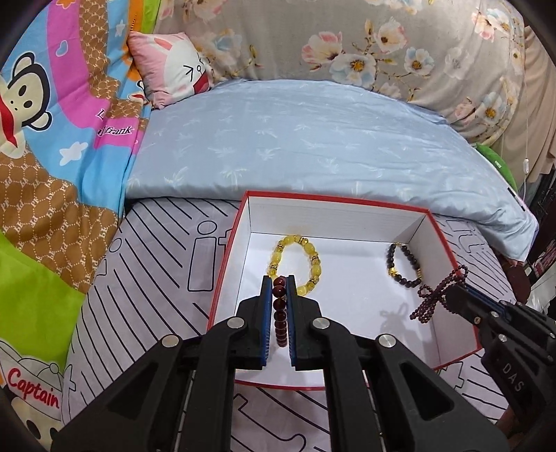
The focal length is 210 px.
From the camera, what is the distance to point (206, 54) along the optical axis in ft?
2.31

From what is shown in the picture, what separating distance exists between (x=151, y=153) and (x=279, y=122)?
292 mm

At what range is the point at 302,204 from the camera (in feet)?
0.77

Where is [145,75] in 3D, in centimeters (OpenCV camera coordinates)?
(-46.1, -52.3, 49.6)

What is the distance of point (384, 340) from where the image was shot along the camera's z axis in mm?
62

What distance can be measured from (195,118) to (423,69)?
1.05m

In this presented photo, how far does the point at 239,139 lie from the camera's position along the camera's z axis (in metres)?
0.38

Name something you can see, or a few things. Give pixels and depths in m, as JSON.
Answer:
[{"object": "pale blue quilt", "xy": [313, 146], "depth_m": 0.377}]

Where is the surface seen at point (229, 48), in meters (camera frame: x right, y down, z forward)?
(-0.218, -0.786, 0.691)

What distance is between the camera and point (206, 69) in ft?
2.42

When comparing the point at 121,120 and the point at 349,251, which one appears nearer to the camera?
the point at 349,251

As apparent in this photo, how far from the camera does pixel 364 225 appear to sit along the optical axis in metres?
0.25

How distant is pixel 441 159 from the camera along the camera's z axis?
44.2 centimetres

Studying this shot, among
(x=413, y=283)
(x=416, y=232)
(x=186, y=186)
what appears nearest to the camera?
(x=413, y=283)

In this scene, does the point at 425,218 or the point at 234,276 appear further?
the point at 425,218

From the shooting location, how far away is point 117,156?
11.61 inches

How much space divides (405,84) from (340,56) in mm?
359

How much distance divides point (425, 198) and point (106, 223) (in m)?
0.51
